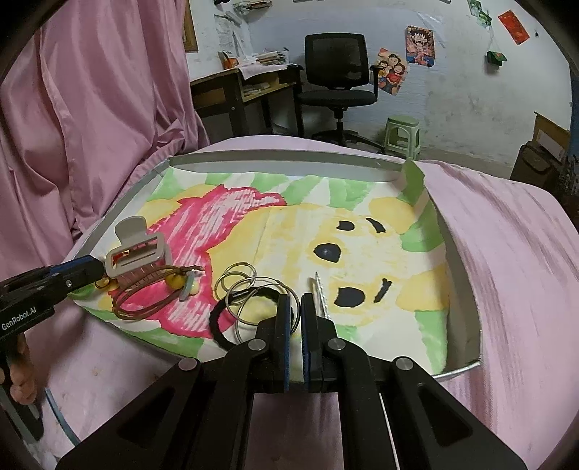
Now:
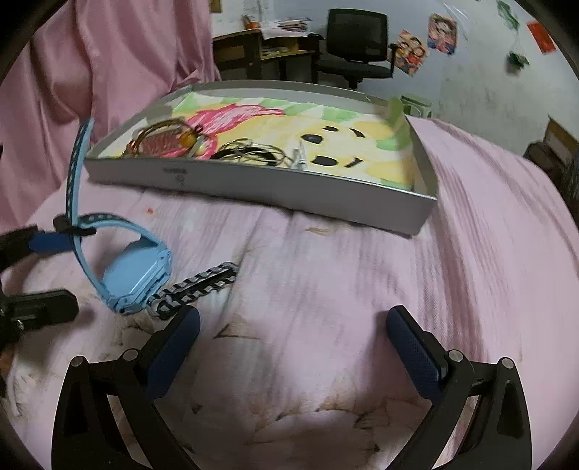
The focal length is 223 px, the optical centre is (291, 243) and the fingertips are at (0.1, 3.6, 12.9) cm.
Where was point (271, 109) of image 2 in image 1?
[267, 195]
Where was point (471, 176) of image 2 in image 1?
[499, 258]
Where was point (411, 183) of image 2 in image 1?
[446, 308]
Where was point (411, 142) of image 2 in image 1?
[442, 239]
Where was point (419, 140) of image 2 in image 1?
[449, 233]
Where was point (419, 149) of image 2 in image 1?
[452, 253]
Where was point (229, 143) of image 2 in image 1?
[225, 274]
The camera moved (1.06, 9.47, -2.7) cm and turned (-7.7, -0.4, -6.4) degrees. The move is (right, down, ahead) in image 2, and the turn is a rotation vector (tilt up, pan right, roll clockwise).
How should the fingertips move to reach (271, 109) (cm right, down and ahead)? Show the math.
In image 1: (267, 195)
Lens distortion: too large to triangulate
Estimated depth ≈ 26.7 cm
Right of the camera ≈ -2.8 cm
Down from the camera ≈ -18.6 cm
Offset = (right, down, depth) − fingertips = (-2.8, -18.6, 26.7) − (0.1, 3.6, 12.9) = (-2.9, -22.2, 13.8) cm
If I closed now, would that point be between the fingertips? no
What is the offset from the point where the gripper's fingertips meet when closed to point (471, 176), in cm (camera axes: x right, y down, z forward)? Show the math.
In image 1: (499, 258)
Lens distortion: too large to triangulate
Estimated depth ≈ 18.7 cm
Right of the camera ≈ 21.0 cm
Down from the camera ≈ -7.9 cm
Offset = (right, down, depth) − fingertips = (21.0, -7.9, 18.7) − (0.1, 3.6, 12.9) = (20.9, -11.5, 5.8) cm
If I closed now, would that point be between the fingertips? no
